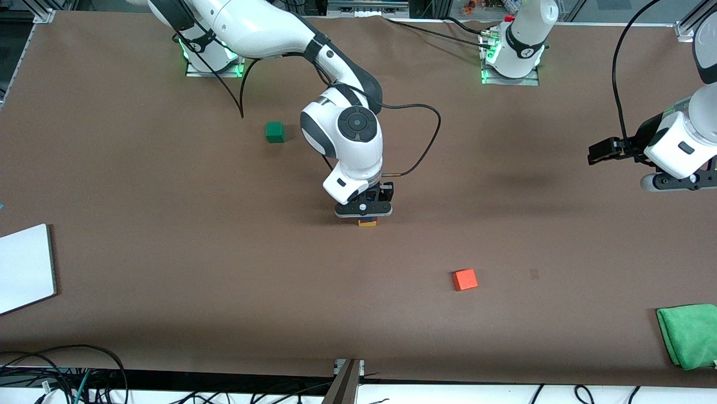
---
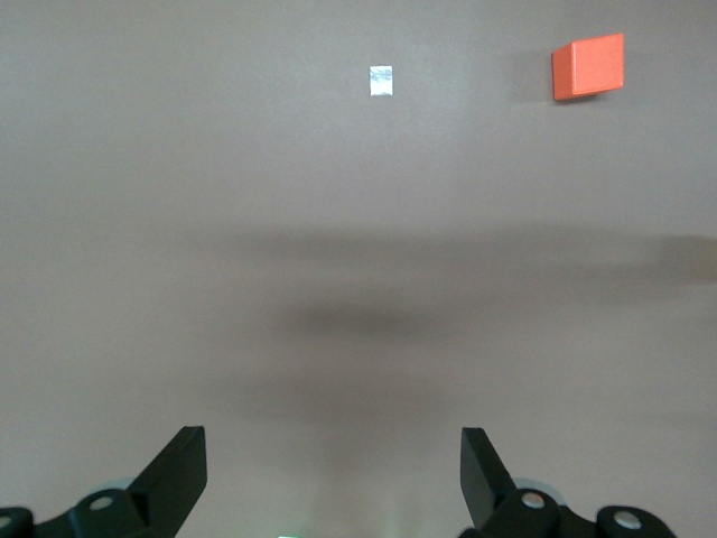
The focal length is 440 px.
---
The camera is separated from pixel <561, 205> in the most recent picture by 502 millimeters.
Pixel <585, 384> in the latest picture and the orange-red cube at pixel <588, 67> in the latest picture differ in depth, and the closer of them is the orange-red cube at pixel <588, 67> in the latest picture.
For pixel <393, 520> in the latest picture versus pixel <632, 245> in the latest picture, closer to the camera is pixel <632, 245> in the latest picture.
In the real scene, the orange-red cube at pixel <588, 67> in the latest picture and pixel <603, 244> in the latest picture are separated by 200 millimeters, point to point.
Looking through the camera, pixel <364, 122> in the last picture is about 483 millimeters away.
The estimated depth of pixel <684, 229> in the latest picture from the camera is 504 millimeters.
